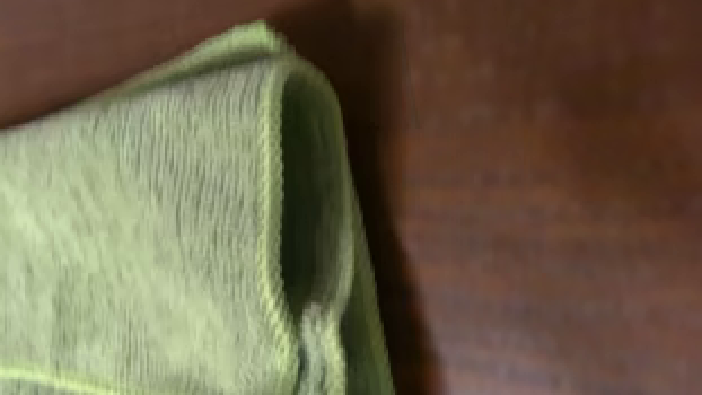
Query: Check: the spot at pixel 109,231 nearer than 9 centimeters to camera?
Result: No.
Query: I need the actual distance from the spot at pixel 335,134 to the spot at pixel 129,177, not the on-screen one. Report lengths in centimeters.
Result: ~5.0 centimeters.
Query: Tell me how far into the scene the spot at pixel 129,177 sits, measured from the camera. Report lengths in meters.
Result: ~0.166 meters.
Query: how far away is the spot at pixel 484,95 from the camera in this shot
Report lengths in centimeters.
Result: ~14.9 centimeters.
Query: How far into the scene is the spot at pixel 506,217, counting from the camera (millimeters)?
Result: ~146 millimeters.
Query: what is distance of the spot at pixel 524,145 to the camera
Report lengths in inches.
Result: ~5.7 inches.
